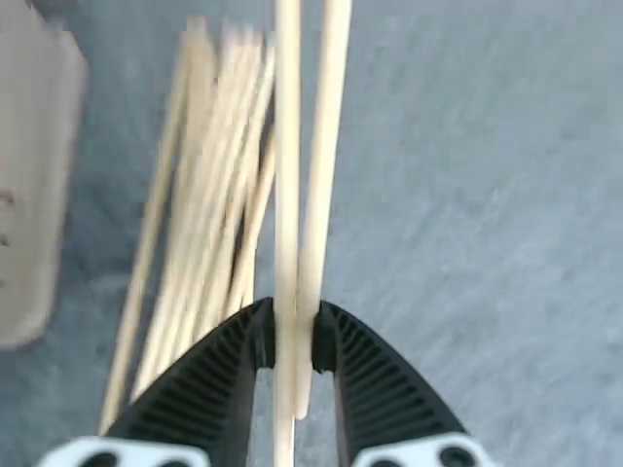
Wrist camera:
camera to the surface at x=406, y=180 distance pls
Its depth is about 8.6 in.

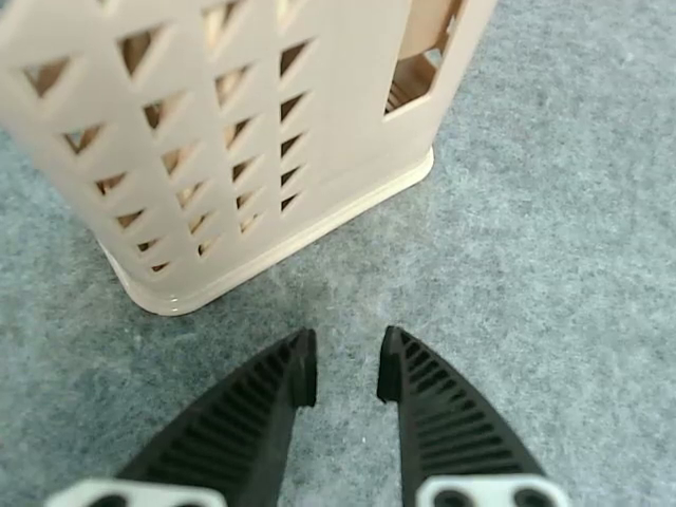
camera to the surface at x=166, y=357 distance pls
Its depth is about 6.5 in.

